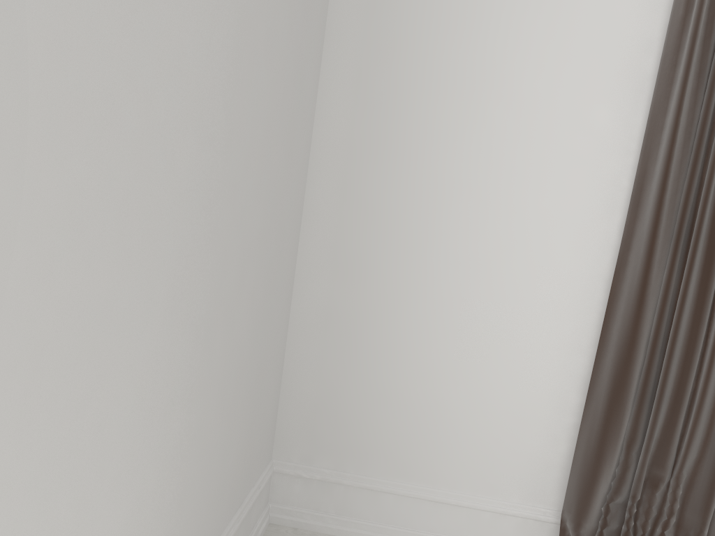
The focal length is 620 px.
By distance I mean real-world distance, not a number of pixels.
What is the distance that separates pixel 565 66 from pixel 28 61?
162 cm

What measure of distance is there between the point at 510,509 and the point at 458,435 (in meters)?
0.29

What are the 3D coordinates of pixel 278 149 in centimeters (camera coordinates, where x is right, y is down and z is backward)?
(-20, -30, -158)

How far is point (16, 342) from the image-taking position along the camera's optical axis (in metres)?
0.65

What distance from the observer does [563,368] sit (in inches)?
76.1

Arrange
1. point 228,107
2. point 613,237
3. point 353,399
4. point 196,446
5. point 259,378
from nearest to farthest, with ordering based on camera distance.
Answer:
1. point 228,107
2. point 196,446
3. point 259,378
4. point 613,237
5. point 353,399

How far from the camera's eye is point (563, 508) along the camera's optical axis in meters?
1.91

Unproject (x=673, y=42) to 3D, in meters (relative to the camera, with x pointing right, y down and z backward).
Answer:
(0.90, -0.64, -1.77)

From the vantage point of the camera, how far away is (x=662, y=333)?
69.8 inches

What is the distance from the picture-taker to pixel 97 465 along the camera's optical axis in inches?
34.2

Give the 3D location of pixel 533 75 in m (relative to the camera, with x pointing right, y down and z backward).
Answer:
(0.53, -0.58, -1.88)

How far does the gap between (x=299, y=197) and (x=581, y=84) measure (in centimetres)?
92

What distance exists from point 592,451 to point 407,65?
1297 millimetres

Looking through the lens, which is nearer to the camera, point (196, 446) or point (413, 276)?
point (196, 446)

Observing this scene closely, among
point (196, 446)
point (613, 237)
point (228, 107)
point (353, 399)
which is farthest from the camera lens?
point (353, 399)

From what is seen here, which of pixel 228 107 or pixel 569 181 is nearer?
pixel 228 107

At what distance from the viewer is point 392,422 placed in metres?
2.01

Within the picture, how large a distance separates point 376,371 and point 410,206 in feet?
1.78

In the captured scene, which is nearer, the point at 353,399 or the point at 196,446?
the point at 196,446

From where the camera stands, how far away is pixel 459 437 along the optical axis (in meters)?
1.99

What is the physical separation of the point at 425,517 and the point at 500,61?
1.47 meters

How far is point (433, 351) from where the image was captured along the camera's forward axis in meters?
1.98

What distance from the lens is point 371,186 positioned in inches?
77.2
